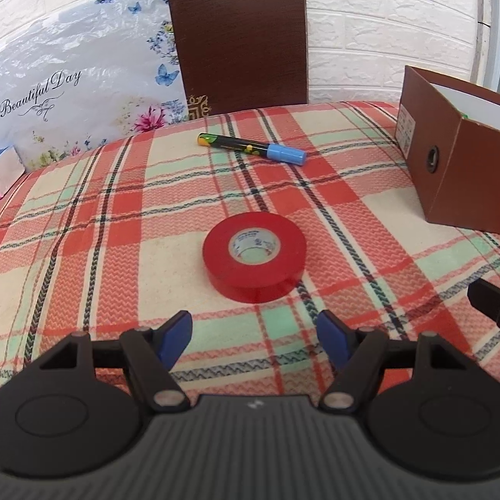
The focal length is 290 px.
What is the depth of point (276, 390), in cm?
14.4
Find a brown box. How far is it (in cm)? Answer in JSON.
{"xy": [492, 170], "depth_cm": 16.8}
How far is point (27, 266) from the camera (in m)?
0.218
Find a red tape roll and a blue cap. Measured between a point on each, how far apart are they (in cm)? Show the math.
Red tape roll: at (255, 252), depth ≈ 19.8 cm
Blue cap: at (279, 153), depth ≈ 30.3 cm
Difference in the image plane ≈ 11.0 cm
Depth difference = 30.3 - 19.8 = 10.5 cm
Distance = √(difference in the image plane² + depth difference²) = √(11.0² + 10.5²) = 15.2 cm
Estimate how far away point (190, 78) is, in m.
0.386
